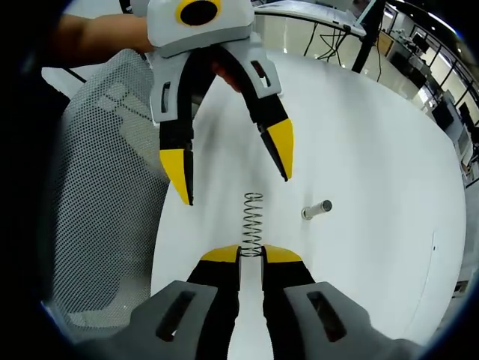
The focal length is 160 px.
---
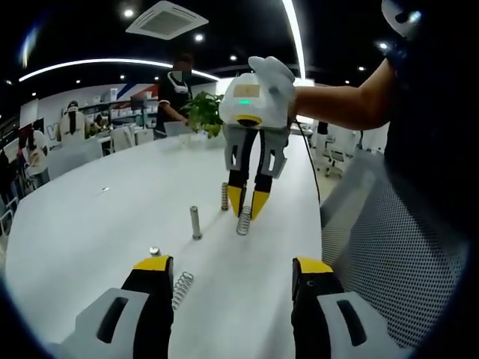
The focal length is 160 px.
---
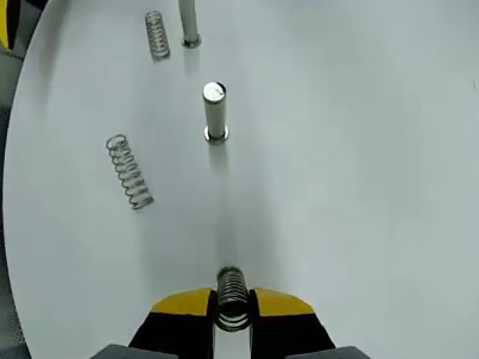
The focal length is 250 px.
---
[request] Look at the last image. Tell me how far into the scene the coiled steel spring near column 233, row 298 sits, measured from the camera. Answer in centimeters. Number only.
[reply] 11.1
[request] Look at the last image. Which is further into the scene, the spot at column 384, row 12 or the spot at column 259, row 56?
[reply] spot at column 384, row 12
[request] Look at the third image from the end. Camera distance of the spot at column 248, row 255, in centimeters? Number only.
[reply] 11.6
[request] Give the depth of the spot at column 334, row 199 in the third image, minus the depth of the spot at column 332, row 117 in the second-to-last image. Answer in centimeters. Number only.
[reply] -7.8
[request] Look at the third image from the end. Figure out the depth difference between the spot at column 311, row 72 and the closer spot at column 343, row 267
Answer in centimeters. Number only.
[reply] 13.9
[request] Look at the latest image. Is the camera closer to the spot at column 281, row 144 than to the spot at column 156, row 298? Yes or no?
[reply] No
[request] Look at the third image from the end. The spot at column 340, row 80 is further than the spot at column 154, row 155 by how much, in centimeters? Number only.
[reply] 6.1
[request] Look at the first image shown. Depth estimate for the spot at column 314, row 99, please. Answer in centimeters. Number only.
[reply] 25.9
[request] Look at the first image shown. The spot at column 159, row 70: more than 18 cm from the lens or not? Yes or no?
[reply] No
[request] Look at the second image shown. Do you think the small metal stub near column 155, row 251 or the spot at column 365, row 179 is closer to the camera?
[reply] small metal stub near column 155, row 251
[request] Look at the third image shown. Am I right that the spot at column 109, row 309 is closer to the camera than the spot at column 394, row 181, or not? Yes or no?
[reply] Yes
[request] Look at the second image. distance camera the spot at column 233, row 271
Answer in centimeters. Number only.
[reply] 19.0
